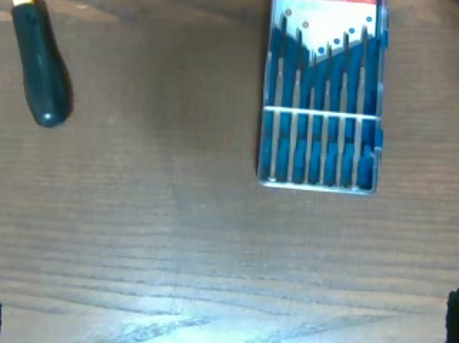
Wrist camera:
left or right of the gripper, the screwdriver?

Left

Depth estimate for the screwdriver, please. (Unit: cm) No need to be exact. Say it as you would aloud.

Twenty-seven centimetres

